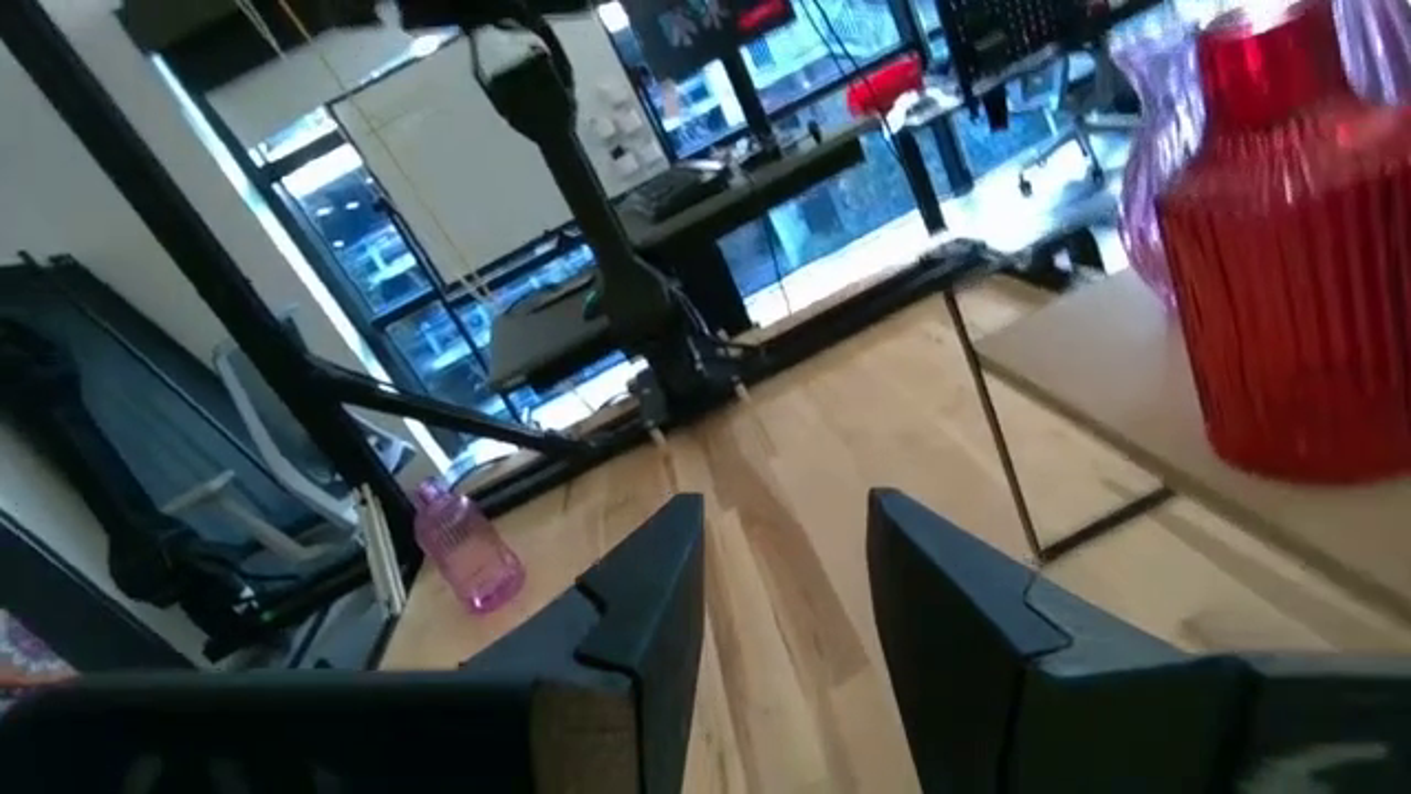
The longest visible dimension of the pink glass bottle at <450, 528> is thirteen centimetres.
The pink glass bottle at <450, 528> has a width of six centimetres.
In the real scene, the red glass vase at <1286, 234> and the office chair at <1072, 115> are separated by three hundred eighty-seven centimetres, point to point.
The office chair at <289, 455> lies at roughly two hundred thirty-two centimetres from the camera.
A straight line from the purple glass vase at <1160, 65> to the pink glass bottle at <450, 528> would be sixty centimetres long.
